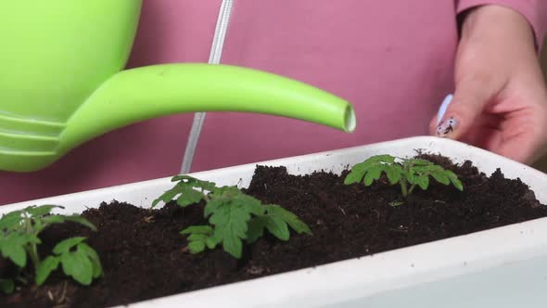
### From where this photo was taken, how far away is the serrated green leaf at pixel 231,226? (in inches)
28.7in.

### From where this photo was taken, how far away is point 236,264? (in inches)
28.8in.

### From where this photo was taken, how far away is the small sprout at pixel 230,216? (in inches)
28.9in.

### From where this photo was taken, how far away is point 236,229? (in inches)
28.6in.

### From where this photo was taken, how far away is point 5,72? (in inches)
33.4in.

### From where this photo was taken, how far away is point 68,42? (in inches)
33.4in.

